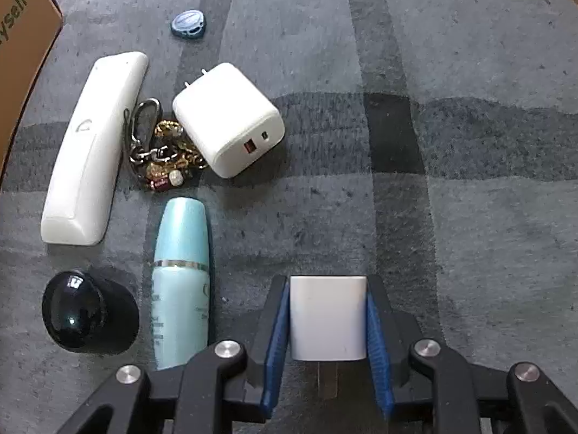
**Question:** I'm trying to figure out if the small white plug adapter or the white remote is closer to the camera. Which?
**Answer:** The small white plug adapter.

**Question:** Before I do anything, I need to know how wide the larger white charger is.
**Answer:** Approximately 0.041 metres.

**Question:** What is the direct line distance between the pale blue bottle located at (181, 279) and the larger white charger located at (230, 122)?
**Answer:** Approximately 0.074 metres.

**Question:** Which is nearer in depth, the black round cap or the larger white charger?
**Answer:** The black round cap.

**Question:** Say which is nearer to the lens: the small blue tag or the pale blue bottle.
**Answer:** The pale blue bottle.

